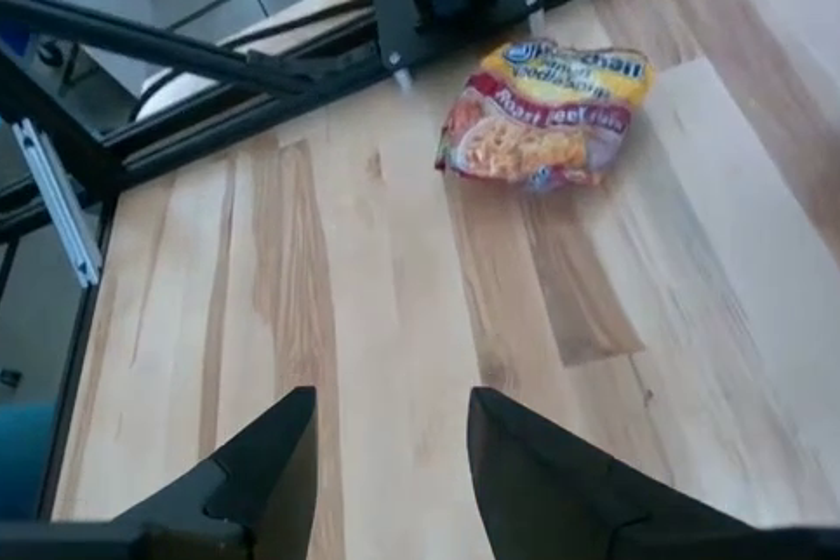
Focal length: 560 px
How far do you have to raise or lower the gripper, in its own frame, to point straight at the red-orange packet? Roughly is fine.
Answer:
53 mm up
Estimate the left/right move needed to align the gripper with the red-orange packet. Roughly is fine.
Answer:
110 mm right
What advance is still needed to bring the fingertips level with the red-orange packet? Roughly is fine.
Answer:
261 mm
